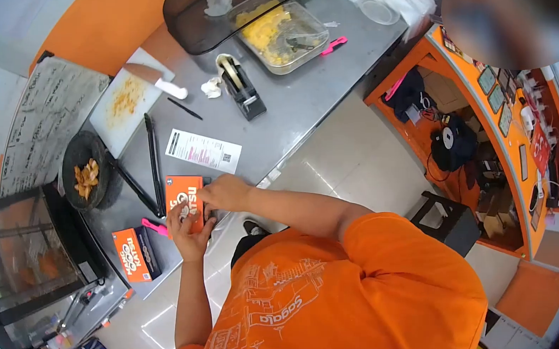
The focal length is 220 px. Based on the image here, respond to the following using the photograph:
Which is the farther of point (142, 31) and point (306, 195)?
point (142, 31)

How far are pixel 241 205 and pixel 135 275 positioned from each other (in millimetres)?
429

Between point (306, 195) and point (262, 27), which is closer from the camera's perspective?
point (306, 195)

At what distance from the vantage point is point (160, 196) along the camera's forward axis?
1.841 feet

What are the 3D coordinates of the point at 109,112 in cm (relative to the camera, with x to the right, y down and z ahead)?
(-59.2, -21.1, 56.1)

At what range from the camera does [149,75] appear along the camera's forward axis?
55.9 centimetres

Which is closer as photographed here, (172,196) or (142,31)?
(172,196)

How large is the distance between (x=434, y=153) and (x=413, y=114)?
0.303 meters

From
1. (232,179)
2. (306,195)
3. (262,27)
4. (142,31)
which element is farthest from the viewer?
(142,31)

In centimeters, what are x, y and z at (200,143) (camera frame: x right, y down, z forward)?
(-21.9, -8.6, 57.0)

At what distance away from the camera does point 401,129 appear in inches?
48.68

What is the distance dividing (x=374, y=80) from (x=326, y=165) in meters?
0.745

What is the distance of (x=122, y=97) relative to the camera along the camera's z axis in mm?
564

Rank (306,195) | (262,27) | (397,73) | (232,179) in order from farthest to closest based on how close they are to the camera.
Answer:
1. (397,73)
2. (262,27)
3. (232,179)
4. (306,195)

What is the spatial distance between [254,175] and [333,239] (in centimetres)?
26.8

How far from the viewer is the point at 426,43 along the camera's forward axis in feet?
1.864

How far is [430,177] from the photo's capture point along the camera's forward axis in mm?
1225

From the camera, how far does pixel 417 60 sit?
0.694m

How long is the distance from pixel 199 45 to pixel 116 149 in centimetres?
43.3

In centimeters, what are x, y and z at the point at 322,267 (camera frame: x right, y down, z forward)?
(7.2, 15.5, 33.3)

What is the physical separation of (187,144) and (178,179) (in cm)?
11.6

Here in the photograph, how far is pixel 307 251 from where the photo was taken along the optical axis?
42.1cm

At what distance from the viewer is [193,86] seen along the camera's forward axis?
1.918 ft
